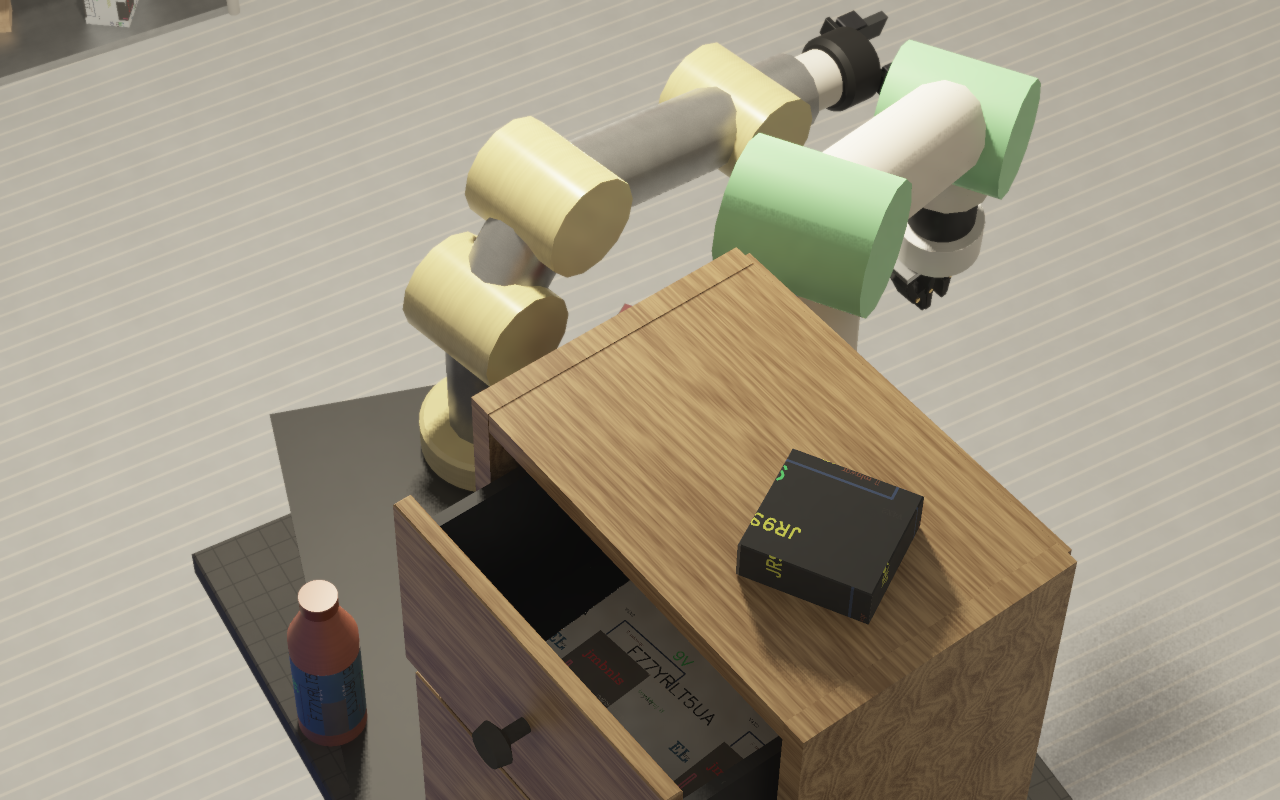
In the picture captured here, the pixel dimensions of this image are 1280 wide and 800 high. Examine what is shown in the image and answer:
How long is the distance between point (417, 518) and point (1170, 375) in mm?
2226

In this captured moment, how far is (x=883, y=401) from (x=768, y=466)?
8.2 cm

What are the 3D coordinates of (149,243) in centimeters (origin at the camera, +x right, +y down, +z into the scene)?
(-64.8, -20.7, 378.6)

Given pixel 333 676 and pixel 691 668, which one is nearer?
pixel 691 668

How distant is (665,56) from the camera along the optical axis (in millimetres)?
4032

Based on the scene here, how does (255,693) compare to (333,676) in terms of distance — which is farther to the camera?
(255,693)

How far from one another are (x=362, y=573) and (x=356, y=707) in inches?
6.49

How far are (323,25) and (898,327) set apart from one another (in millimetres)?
966

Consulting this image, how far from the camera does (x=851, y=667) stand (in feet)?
4.924

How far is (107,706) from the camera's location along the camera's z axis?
10.861 feet

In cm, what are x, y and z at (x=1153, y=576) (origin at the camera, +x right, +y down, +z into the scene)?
(61.8, 21.3, 345.1)

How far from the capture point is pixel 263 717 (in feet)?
10.838

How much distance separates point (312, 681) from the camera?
221.0 cm

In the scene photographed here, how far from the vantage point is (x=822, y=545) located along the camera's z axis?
1.519 meters

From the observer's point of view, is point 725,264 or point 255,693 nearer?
point 725,264

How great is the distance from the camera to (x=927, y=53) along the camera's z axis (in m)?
2.178

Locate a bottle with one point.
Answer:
(326, 667)

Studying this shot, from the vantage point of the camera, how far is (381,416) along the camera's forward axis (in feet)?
8.198
